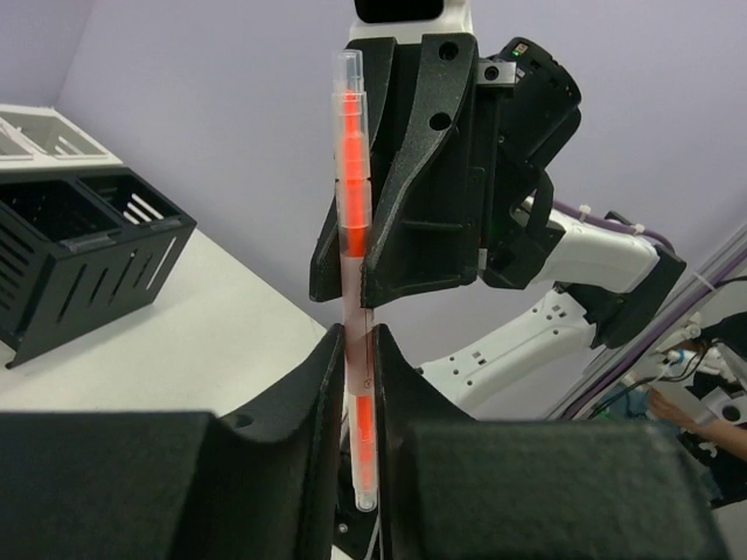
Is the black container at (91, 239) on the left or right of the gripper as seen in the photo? From what I can see, left.
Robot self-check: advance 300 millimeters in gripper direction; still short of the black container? Nope
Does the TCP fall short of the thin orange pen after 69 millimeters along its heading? Nope
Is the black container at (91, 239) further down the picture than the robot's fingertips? Nope.
